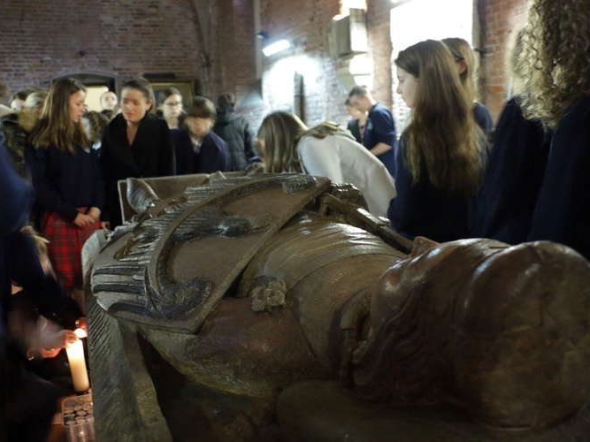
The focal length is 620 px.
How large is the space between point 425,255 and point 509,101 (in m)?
0.88

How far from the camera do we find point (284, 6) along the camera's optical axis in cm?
1023

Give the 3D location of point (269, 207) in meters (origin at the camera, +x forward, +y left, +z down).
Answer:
(2.08, 0.09, -0.05)

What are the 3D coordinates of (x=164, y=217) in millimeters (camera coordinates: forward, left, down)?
(2274, 480, -15)

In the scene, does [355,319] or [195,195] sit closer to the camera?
[355,319]

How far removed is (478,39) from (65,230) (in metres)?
4.16

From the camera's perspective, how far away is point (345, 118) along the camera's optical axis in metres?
8.63

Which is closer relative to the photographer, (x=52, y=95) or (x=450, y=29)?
(x=52, y=95)

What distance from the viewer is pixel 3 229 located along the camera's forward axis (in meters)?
1.30

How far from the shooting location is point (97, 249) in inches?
121

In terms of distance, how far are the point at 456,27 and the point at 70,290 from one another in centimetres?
442

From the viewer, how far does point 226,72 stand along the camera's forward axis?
12.4 m

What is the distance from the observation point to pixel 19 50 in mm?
11895

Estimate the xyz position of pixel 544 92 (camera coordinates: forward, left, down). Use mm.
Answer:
(1642, -664, -342)

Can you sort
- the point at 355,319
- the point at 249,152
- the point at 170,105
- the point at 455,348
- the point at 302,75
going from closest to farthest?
1. the point at 455,348
2. the point at 355,319
3. the point at 170,105
4. the point at 249,152
5. the point at 302,75

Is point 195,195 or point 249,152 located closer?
point 195,195

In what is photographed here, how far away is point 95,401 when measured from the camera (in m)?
1.83

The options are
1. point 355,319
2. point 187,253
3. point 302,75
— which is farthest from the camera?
point 302,75

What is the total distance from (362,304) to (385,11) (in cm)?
676

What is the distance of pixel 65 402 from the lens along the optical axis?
107 inches

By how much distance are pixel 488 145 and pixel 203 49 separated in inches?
455

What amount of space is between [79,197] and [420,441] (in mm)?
3336

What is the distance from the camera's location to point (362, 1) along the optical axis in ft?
26.3
